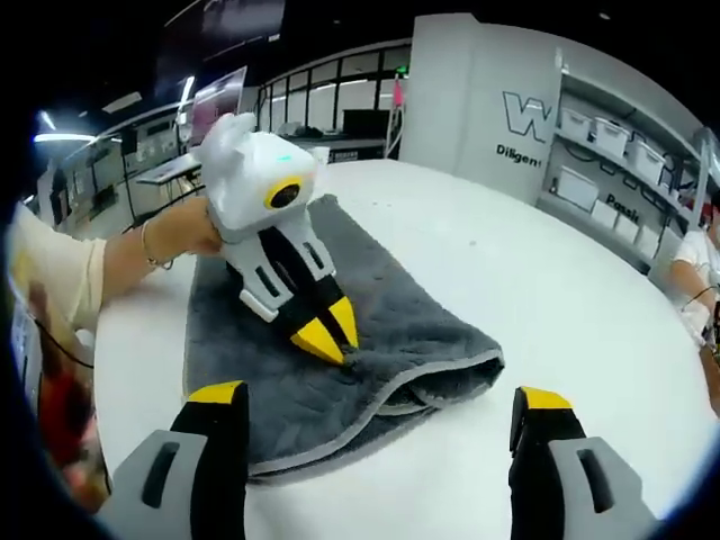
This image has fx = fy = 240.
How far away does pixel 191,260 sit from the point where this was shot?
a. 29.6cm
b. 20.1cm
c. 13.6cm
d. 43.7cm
a
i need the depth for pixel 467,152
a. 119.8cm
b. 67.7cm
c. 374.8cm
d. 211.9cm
d
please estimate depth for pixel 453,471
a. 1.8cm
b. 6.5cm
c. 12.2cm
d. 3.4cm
c
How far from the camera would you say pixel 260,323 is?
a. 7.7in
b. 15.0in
a
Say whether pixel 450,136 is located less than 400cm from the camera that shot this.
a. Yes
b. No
a
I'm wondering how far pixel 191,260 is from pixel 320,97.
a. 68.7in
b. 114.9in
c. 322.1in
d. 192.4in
d
